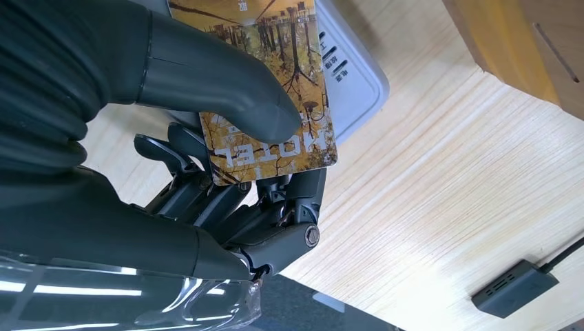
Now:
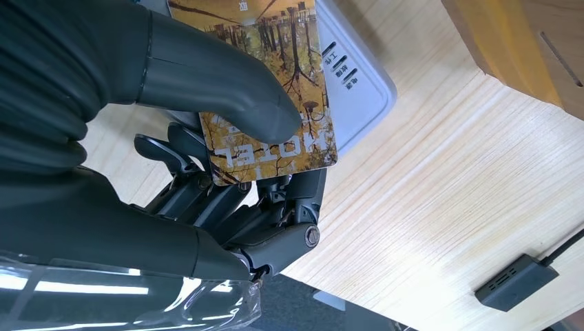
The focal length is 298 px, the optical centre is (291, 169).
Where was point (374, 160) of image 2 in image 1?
[369, 157]
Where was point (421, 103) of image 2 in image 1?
[417, 100]
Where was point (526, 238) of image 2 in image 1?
[525, 243]
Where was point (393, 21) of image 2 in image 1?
[389, 13]
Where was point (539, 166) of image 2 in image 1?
[540, 169]
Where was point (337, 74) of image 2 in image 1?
[327, 65]
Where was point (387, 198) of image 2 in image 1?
[381, 198]
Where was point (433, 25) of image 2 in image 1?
[430, 19]
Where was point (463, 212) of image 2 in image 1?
[460, 214]
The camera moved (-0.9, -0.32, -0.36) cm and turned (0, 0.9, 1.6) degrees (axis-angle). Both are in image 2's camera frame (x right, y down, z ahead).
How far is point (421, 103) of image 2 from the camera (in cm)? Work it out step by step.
Same point in image 1: (417, 100)
Lens distortion: small
Without the rotation = (417, 100) rotated by (0, -0.9, -1.6) degrees = (410, 97)
Disparity in x = 410 - 421 = -11 px
Pixels from centre = 410 - 291 = 119 px
Depth = (focal length * move right - pixels from centre * move ahead) / disparity = (298 * (-0.9) - 119 * (-0.36)) / (-11) = (-268.2 - (-42.84)) / (-11) = -225.36 / (-11) = 20.5 cm
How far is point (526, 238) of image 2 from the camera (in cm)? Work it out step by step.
Same point in image 1: (525, 243)
Lens distortion: small
Without the rotation = (525, 243) rotated by (0, -0.9, -1.6) degrees = (519, 236)
Disparity in x = 519 - 526 = -7 px, too small to triangulate
Estimated depth ~ 28.4 cm
